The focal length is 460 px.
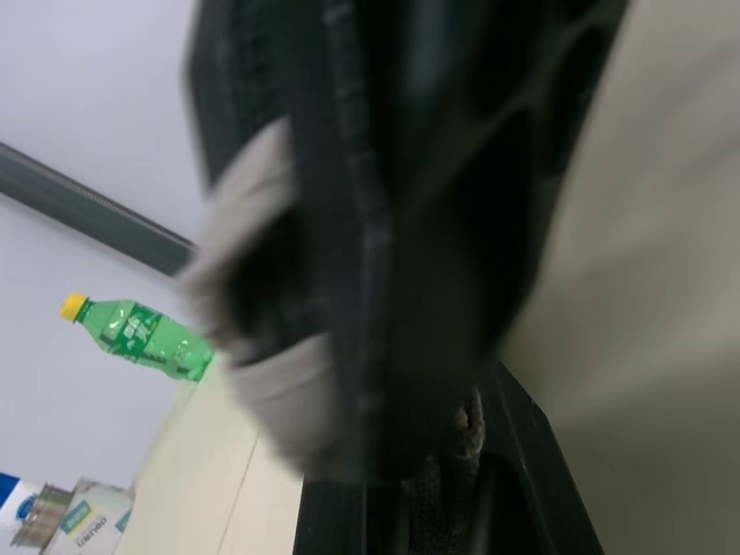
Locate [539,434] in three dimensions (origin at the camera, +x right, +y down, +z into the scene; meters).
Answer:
(0.024, 0.022, 0.065)

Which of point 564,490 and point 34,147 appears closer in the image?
point 564,490

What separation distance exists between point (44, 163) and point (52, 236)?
13.3 centimetres

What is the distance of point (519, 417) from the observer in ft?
0.214

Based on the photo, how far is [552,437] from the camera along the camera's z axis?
0.216 feet

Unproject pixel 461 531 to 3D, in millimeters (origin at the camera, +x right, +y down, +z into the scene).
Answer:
(12, 33, 61)

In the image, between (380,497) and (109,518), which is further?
(109,518)

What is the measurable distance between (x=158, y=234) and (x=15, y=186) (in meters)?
0.236

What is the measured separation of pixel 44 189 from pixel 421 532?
93.0 cm

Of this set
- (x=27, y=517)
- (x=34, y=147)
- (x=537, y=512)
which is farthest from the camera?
(x=34, y=147)

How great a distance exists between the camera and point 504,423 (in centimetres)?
6.4

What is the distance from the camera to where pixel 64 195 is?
782 mm

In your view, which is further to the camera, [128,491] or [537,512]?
[128,491]

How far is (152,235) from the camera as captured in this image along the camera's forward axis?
836 mm

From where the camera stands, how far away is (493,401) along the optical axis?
2.60 inches

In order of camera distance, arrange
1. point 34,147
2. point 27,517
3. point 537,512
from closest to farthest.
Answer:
point 537,512, point 27,517, point 34,147

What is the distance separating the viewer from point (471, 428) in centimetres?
6.2

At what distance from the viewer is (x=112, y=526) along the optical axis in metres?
0.438

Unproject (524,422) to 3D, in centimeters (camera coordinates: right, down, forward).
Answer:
(2.2, 2.0, 6.5)

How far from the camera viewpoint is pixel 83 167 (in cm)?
83.0

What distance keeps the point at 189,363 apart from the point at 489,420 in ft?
1.531
